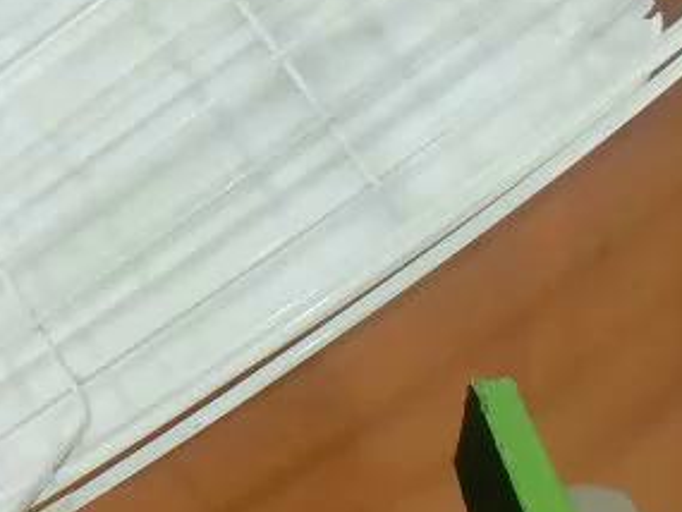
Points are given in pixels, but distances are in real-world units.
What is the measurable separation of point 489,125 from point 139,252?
12.8cm

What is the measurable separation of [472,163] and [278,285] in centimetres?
7.8

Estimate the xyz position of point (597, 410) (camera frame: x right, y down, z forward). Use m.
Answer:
(0.092, 0.055, 0.299)

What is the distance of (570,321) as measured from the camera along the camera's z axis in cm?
29.9

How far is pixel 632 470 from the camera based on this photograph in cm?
29.9

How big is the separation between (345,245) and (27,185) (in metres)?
0.114

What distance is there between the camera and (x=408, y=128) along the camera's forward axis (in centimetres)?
29.5

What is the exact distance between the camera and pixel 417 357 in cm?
29.7

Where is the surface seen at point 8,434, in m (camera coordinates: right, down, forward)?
(-0.117, 0.066, 0.291)

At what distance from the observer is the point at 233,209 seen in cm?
29.4

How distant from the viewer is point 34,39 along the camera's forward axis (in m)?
0.293

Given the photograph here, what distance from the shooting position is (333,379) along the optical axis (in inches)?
11.67

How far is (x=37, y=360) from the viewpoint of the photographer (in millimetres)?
293

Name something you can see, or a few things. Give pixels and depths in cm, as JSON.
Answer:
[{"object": "rack", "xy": [46, 58], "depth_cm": 29.3}]

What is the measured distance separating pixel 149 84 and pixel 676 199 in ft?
0.634
